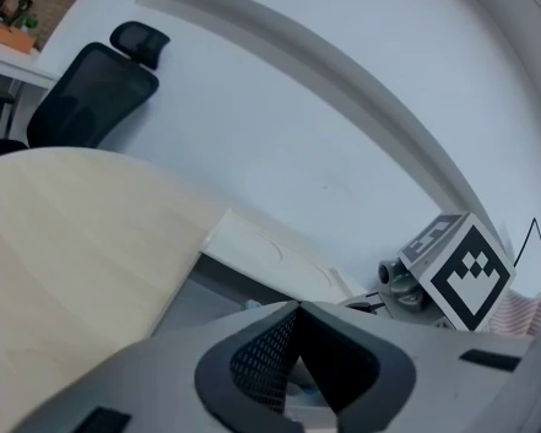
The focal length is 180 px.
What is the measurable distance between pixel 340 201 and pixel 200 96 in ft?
2.70

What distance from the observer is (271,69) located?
2.281ft

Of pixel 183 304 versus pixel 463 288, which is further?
pixel 183 304

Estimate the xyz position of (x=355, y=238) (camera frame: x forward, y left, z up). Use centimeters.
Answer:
(86.8, -42.4, -11.6)

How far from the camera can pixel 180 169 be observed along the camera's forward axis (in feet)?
2.76

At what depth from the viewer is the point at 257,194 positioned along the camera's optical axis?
84.2 centimetres

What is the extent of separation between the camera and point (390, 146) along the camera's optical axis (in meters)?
0.74

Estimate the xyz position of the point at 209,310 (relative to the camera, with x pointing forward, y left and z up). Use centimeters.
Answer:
(20.6, 7.4, -11.1)

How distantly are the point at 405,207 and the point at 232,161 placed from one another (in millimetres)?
898

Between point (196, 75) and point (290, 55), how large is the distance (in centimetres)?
44.4

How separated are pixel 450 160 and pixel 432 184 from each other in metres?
0.19

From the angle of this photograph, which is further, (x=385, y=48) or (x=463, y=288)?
(x=385, y=48)

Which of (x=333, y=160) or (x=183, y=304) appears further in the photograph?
(x=333, y=160)

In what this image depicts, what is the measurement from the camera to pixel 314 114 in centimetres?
73.6

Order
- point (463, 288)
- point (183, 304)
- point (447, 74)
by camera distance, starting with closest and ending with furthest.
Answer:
point (463, 288) → point (183, 304) → point (447, 74)

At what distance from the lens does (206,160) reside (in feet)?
2.69

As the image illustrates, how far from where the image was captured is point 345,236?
867 millimetres

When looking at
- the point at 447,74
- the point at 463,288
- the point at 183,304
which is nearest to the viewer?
the point at 463,288

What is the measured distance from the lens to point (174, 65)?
71.4 cm

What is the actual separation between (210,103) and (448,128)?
3.690ft

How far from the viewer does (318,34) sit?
20.44 inches

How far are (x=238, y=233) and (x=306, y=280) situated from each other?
125 millimetres

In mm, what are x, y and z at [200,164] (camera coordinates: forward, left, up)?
(828, 327, 234)
